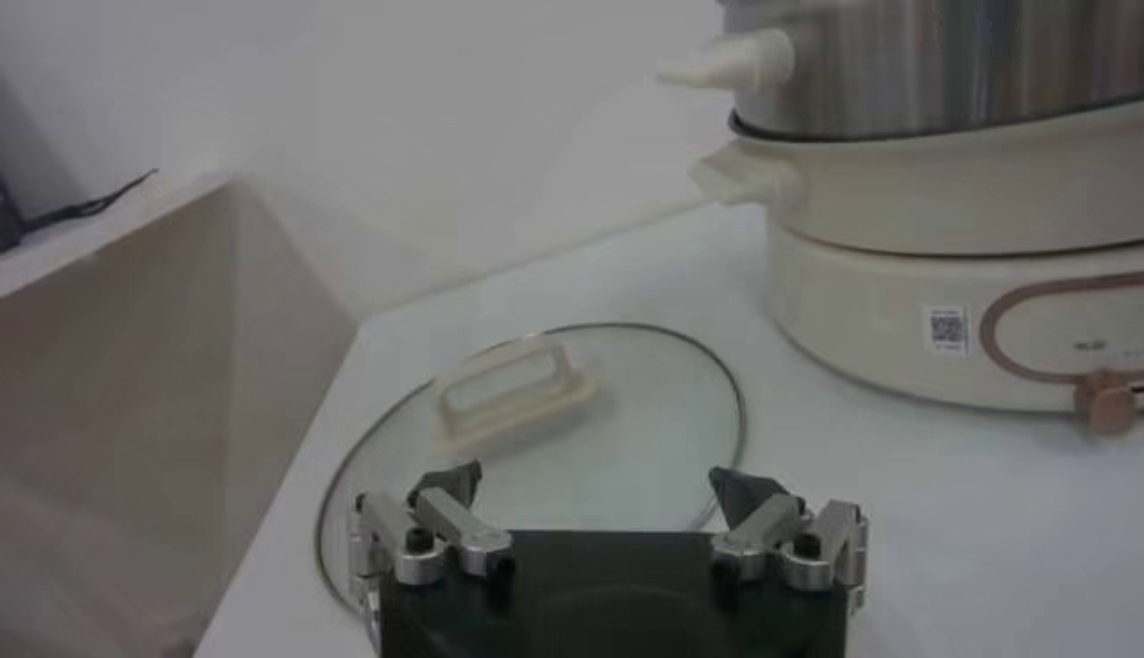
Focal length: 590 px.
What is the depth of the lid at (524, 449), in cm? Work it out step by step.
Real size ≈ 28.0 cm
Endpoints: (327, 492), (741, 404)
Apparent size = sqrt((741 - 327)^2 + (492 - 404)^2) = 423 px
Distance from the camera = focal length * real size / apparent size = 590 * 28.0 / 423 = 39.1 cm
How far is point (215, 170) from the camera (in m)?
0.610
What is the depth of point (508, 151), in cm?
63.0
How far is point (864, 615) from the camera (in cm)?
23.0
